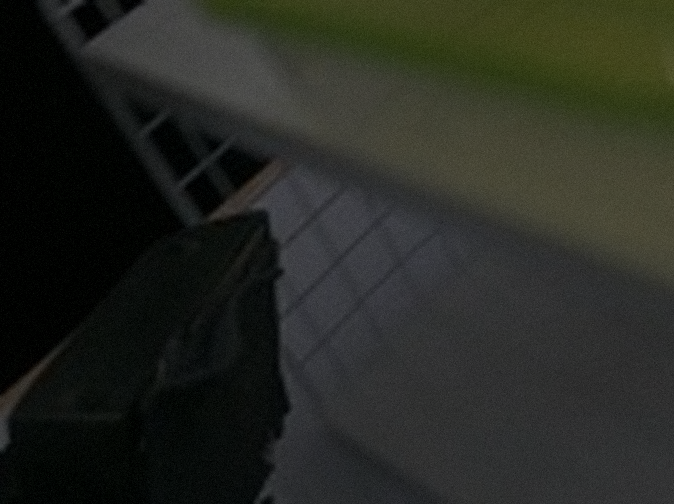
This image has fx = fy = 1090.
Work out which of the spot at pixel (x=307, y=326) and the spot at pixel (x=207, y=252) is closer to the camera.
Looks like the spot at pixel (x=207, y=252).

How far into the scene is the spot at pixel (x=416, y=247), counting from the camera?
About 53.3 cm.

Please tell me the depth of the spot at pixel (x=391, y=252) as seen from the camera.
Roughly 53.2 cm.

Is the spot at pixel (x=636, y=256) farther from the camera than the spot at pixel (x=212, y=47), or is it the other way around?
The spot at pixel (x=212, y=47) is deeper.

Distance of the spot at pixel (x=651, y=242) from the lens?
Maybe 19.7 cm.

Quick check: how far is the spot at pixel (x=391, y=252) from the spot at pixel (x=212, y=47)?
~21.3 cm

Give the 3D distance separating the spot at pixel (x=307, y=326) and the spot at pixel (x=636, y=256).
Around 34.3 cm, point to point.

